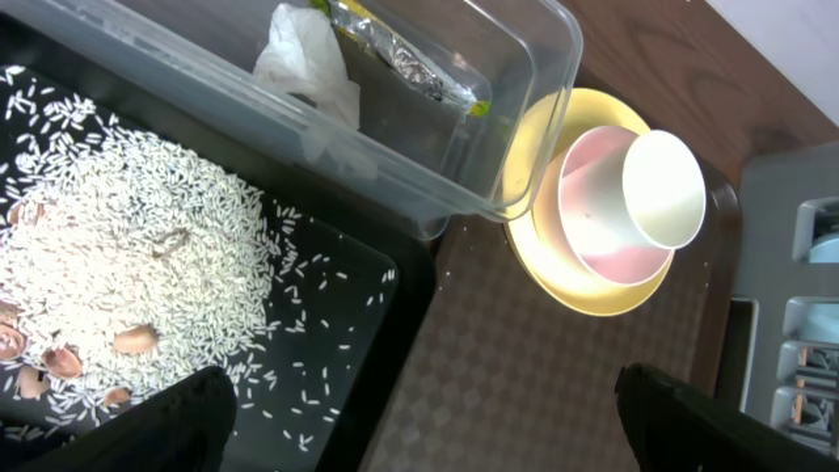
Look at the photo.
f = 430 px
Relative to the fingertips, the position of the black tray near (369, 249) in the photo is higher.
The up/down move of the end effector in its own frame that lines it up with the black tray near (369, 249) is 60 millimeters down.
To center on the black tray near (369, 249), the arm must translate left.
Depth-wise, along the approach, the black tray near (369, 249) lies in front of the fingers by 181 millimeters.
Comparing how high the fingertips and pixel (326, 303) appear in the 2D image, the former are lower.
